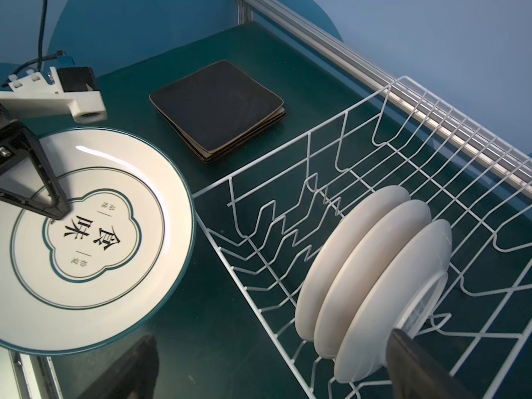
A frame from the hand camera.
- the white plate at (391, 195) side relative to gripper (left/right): Right
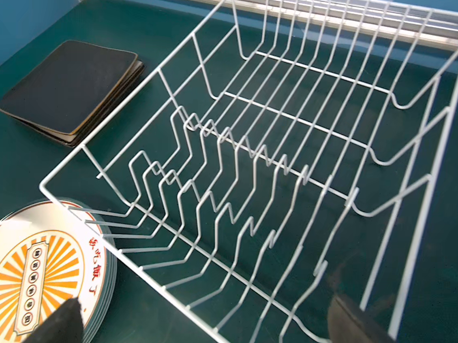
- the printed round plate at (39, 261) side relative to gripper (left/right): Left
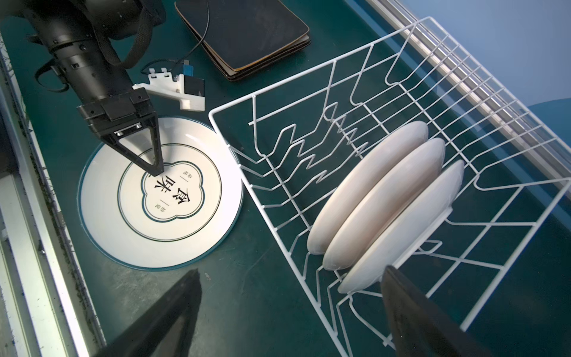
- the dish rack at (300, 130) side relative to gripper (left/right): Right
